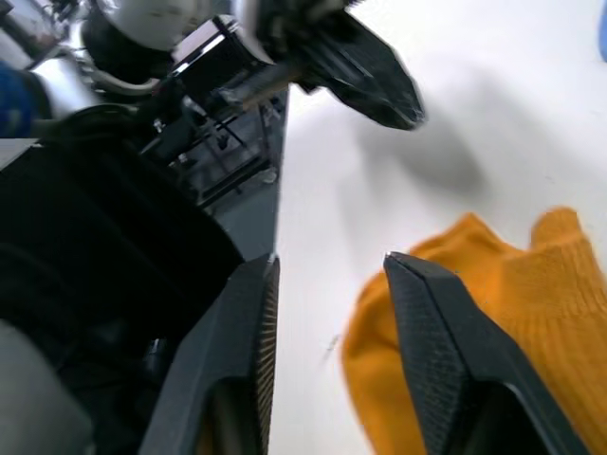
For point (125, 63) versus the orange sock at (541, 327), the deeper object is point (125, 63).
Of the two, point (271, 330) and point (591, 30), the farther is point (591, 30).
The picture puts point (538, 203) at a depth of 172 mm.
